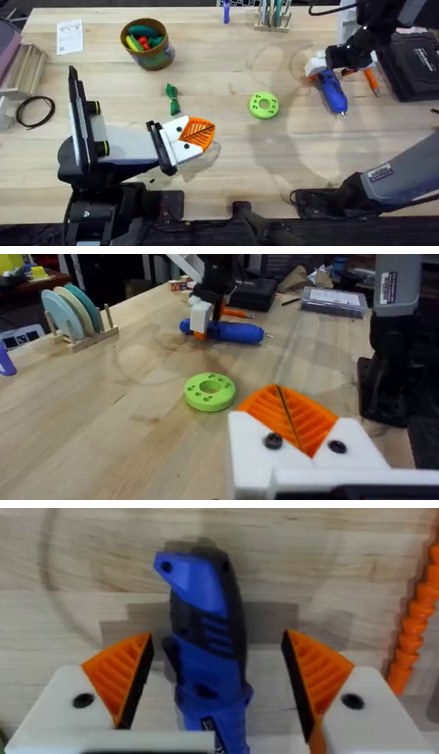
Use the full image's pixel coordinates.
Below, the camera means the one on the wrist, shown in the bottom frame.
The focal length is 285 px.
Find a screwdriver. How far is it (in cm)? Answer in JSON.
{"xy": [206, 655], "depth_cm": 17.8}
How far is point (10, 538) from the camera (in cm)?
17.4
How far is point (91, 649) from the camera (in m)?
0.211
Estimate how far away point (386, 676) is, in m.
0.244
